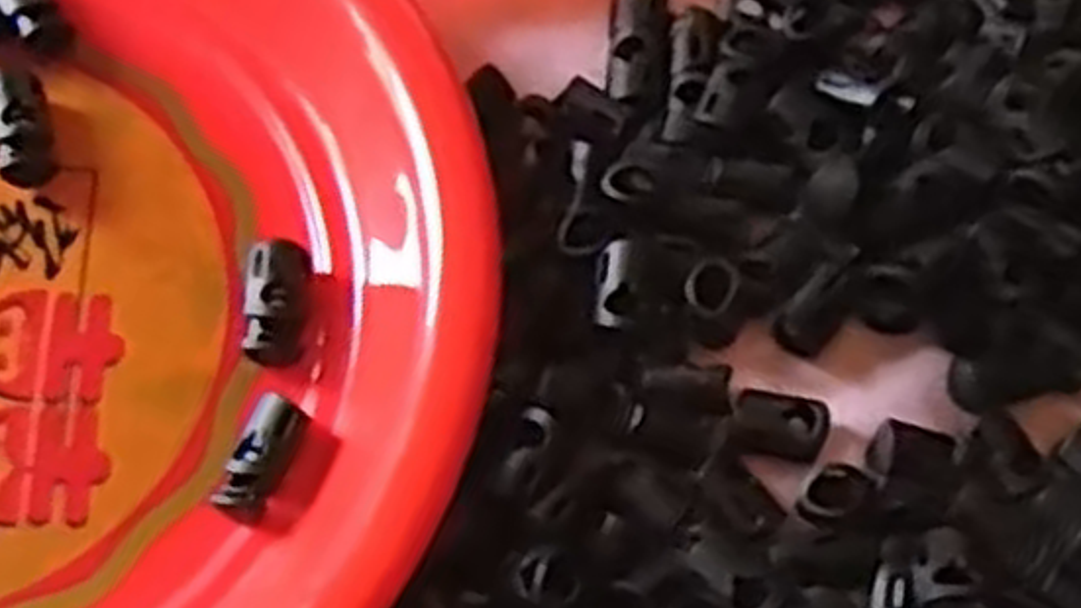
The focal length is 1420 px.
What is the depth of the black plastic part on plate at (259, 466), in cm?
29.8
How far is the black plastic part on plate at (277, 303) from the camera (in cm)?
31.1
